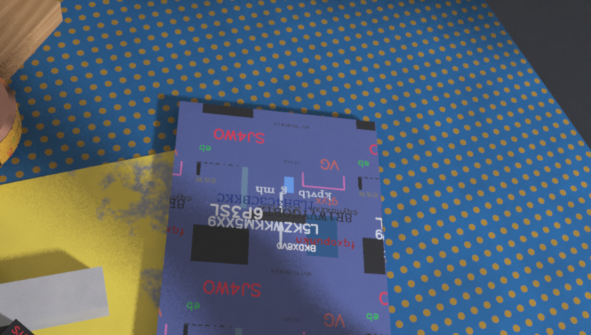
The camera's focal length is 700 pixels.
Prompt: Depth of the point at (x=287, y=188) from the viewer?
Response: 21.4in

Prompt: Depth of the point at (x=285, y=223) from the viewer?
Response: 20.8in

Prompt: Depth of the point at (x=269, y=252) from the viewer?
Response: 20.2in

